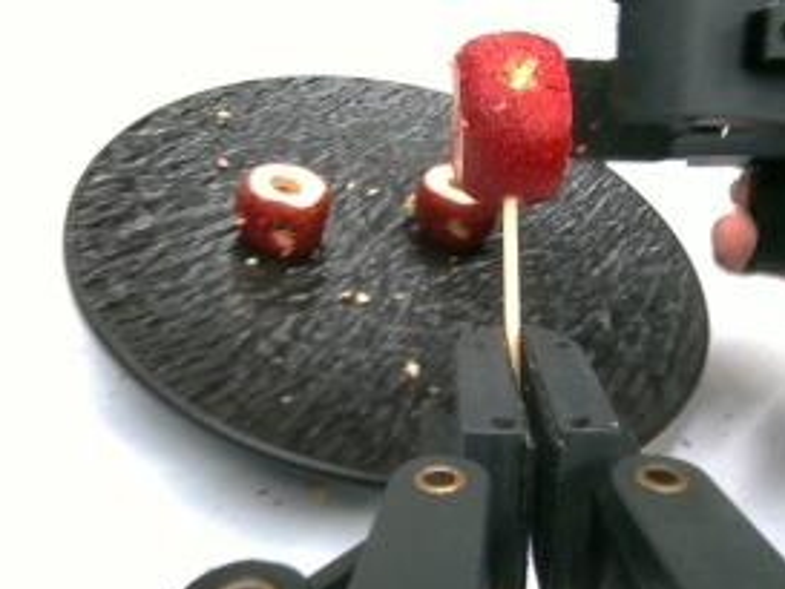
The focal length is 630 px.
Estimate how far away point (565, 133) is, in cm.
9.8
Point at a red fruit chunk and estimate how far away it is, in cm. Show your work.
Position in the image: (510, 130)
Edge pixels: (455, 117), (570, 117)
Apparent size = 570 - 455 = 115 px
Real size ≈ 1.8 cm
Distance from the camera = focal length · real size / apparent size = 630 · 1.8 / 115 = 9.9 cm
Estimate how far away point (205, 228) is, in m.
0.200
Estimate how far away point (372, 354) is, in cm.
18.1
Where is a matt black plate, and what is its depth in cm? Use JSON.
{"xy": [277, 360], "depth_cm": 16.8}
